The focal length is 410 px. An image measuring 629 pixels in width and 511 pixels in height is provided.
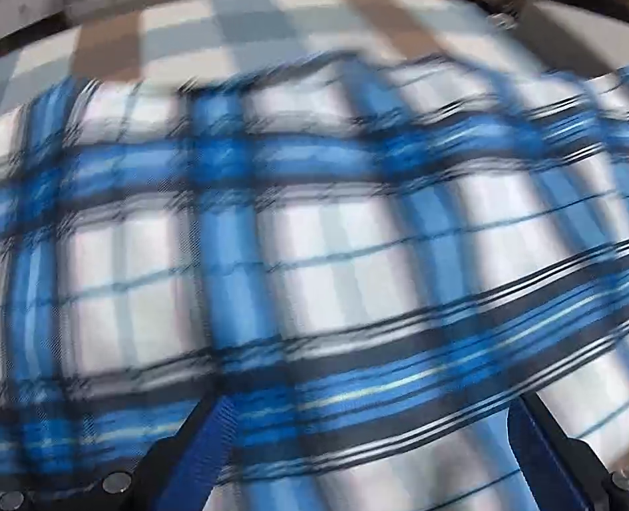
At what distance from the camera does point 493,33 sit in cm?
34.2

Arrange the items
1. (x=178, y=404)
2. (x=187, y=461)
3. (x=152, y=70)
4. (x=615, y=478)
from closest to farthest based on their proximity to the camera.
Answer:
1. (x=615, y=478)
2. (x=187, y=461)
3. (x=178, y=404)
4. (x=152, y=70)

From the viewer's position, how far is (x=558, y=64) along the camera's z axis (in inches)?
11.53

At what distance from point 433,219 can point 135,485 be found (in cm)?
14.3

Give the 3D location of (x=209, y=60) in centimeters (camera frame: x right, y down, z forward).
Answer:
(-7.8, -13.9, 26.2)

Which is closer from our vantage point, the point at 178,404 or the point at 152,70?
the point at 178,404

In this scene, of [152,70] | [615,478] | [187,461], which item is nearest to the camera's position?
[615,478]

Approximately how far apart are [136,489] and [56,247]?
0.11m

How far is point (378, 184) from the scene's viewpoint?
16.8cm

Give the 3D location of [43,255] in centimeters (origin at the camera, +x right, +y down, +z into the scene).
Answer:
(-10.9, -0.3, 13.7)

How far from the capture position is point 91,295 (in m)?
0.13

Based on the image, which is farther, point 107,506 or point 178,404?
point 178,404

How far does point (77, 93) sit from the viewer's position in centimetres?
16.2

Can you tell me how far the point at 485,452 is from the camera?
5.00 inches

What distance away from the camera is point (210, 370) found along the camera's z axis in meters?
0.13

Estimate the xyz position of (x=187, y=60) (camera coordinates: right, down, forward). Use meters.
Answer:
(-0.095, -0.141, 0.261)

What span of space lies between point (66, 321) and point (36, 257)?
3.2 centimetres

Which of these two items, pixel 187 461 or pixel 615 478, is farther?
pixel 187 461

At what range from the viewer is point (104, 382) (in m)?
0.12

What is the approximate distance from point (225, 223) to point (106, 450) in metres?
0.09

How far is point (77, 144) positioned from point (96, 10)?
1.12 m

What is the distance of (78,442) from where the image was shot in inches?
4.58

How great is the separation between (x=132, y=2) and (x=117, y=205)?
114.1 cm
